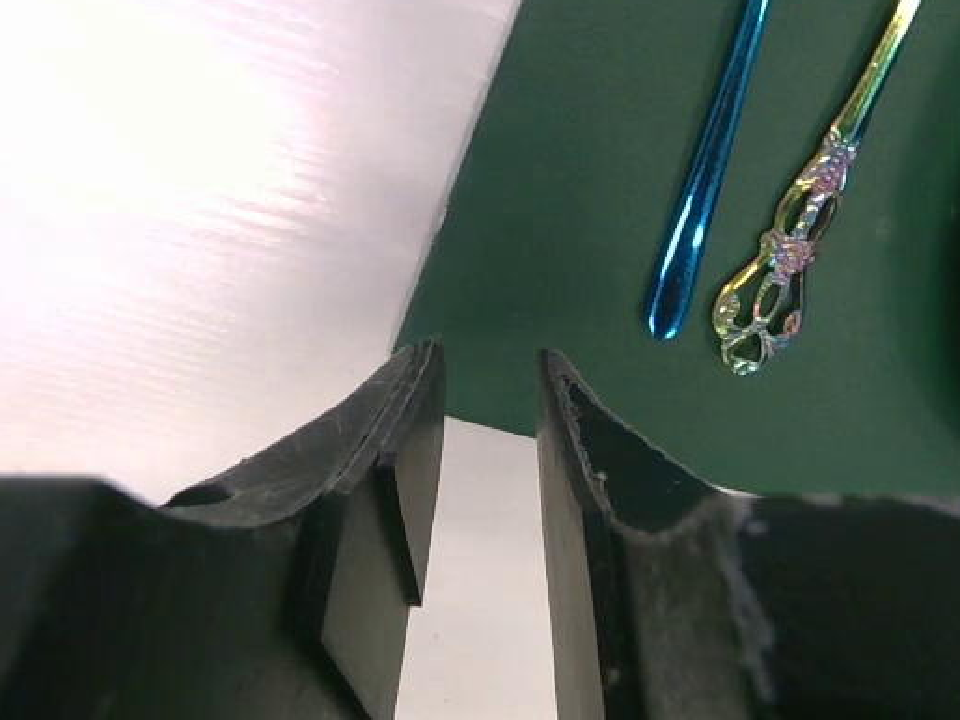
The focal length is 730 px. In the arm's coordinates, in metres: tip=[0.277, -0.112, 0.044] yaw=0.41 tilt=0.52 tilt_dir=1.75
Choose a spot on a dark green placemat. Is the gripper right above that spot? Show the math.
Dark green placemat: at (543, 254)
Spot straight below the gripper: (476, 288)
Error right in the picture: about 0.017 m
Error up in the picture: about 0.009 m
Picture right, in the arm's axes = (cos(yaw), sin(yaw)) = (cos(0.41), sin(0.41)) = (0.917, 0.399)
Picture up, in the arm's axes = (-sin(yaw), cos(yaw)) = (-0.399, 0.917)
Move = error right * picture right + error up * picture up = 0.017 * (0.917, 0.399) + 0.009 * (-0.399, 0.917) = (0.012, 0.015) m
Goal = tip + move = (0.277, -0.112) + (0.012, 0.015) = (0.289, -0.097) m
Distance to move = sqrt(0.012^2 + 0.015^2) = 0.019 m
Lined up (within 0.02 m)? 0.019 < 0.02, so yes
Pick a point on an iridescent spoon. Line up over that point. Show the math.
Iridescent spoon: at (774, 276)
Spot straight below the gripper: (476, 288)
Error right in the picture: about 0.077 m
Error up in the picture: about 0.001 m
Picture right, in the arm's axes = (cos(yaw), sin(yaw)) = (cos(0.41), sin(0.41)) = (0.917, 0.399)
Picture up, in the arm's axes = (-sin(yaw), cos(yaw)) = (-0.399, 0.917)
Move = error right * picture right + error up * picture up = 0.077 * (0.917, 0.399) + 0.001 * (-0.399, 0.917) = (0.070, 0.032) m
Goal = tip + move = (0.277, -0.112) + (0.070, 0.032) = (0.347, -0.080) m
Distance to move = sqrt(0.070^2 + 0.032^2) = 0.077 m
Already lined up (within 0.02 m)? 0.077 >= 0.02, so no
